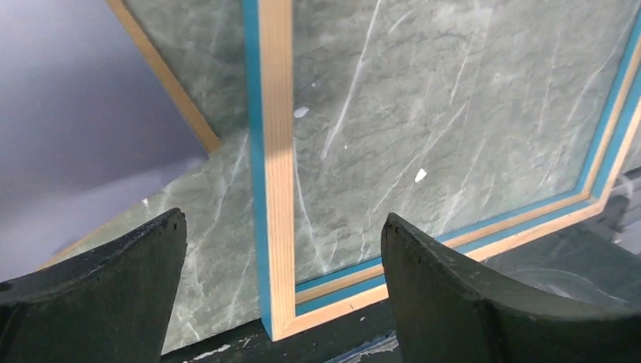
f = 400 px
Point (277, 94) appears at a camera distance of 18.1 cm.
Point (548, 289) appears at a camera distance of 38.1 cm.
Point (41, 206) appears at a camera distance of 16.3 cm.
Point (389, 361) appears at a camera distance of 34.9 cm.
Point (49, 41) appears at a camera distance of 13.9 cm.
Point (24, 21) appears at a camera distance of 13.3 cm.
